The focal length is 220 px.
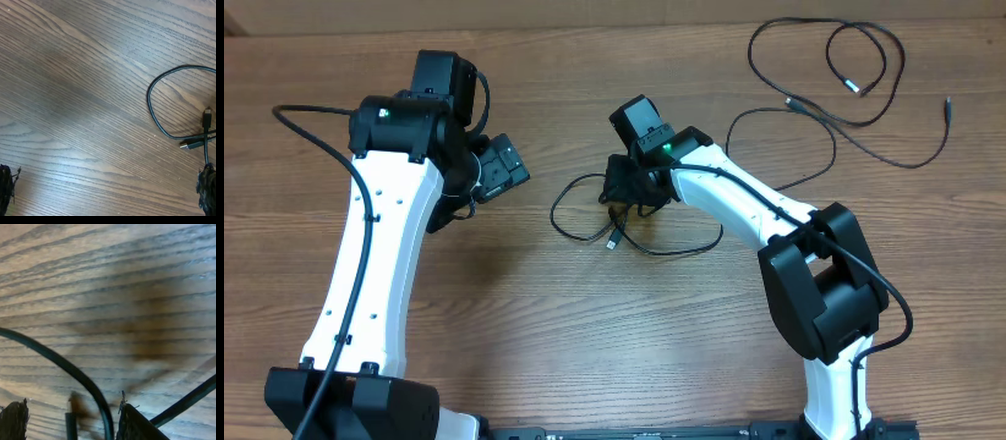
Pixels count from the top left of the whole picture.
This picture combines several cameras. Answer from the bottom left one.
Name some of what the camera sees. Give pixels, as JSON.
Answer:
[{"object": "cable", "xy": [44, 351]}]

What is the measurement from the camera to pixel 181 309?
11.7cm

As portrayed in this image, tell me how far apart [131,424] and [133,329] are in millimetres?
57

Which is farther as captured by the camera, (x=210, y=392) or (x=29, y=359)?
(x=29, y=359)

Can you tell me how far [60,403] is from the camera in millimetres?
142

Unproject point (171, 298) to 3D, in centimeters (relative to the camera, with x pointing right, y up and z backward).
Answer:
(3.2, 1.7, -11.7)

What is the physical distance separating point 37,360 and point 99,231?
0.286 ft

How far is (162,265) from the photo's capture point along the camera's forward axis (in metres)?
0.115

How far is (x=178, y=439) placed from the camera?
0.424 feet

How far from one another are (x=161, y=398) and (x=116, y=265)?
0.257 ft

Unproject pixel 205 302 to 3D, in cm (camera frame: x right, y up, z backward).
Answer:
(4.7, 1.4, -11.5)

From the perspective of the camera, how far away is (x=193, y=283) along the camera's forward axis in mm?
114

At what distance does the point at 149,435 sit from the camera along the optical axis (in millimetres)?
67

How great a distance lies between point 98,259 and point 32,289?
0.045 metres

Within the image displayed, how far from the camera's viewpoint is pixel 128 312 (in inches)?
4.83

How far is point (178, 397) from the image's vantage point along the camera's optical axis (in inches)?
4.93

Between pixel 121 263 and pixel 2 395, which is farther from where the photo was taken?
pixel 2 395
